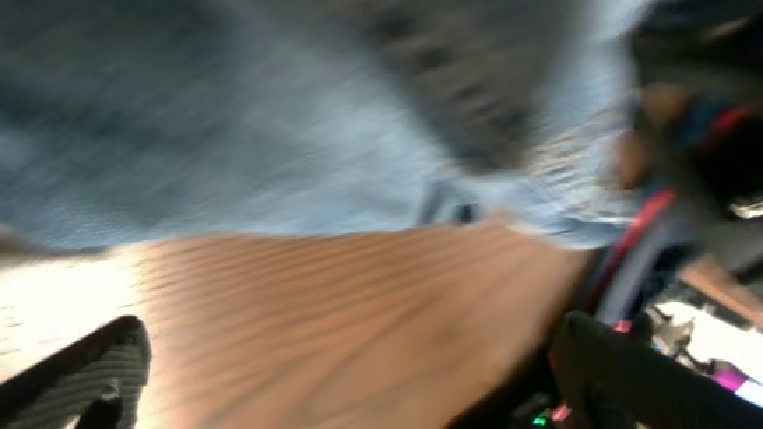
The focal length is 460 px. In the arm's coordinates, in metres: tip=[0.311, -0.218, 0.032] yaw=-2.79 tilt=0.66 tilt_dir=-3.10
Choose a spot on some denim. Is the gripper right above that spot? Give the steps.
Denim: pixel (175, 80)
Going straight down, the gripper lands at: (256, 227)
Gap right in the image ≈ -0.013 m
Gap up in the image ≈ 0.047 m
Image right, in the arm's axes = (cos(yaw), sin(yaw)) = (cos(-2.79), sin(-2.79)) = (-0.939, -0.344)
Image up, in the arm's axes = (-sin(yaw), cos(yaw)) = (0.344, -0.939)
Move = gap right * image right + gap up * image up = -0.013 * (-0.939, -0.344) + 0.047 * (0.344, -0.939) = (0.028, -0.040) m
New position = tip + move = (0.311, -0.218) + (0.028, -0.040) = (0.339, -0.258) m
Length of the move = sqrt(0.028^2 + (-0.040)^2) = 0.049 m
Lined up (within 0.02 m)? 0.049 >= 0.02, so no
